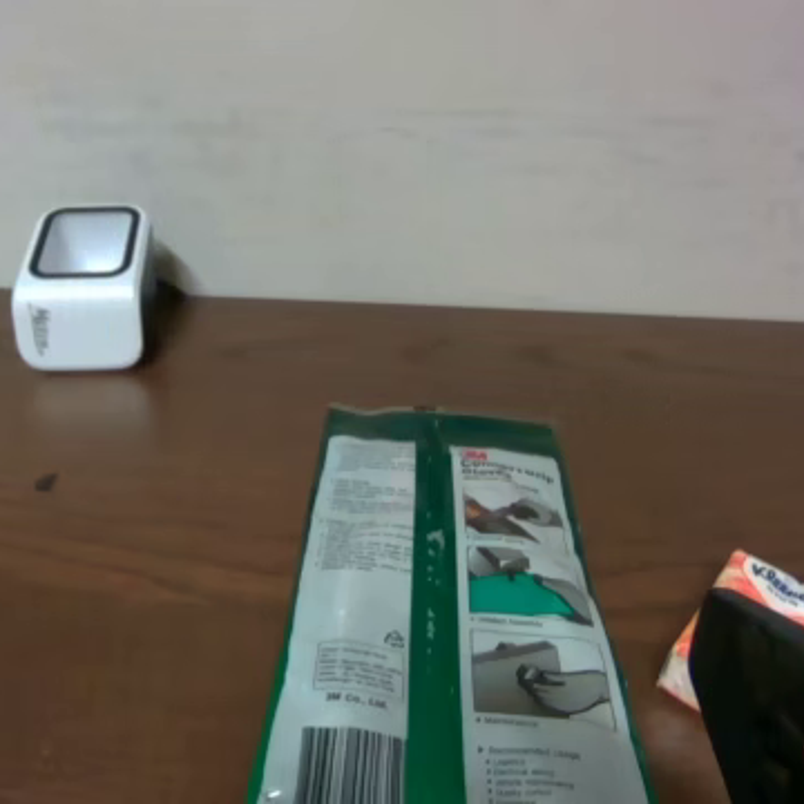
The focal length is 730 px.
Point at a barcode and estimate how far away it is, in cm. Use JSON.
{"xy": [351, 758], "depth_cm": 24.6}
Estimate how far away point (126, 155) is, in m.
0.59
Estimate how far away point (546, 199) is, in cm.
56.7
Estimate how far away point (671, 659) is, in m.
0.28
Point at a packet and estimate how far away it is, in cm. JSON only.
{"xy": [450, 695], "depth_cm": 26.8}
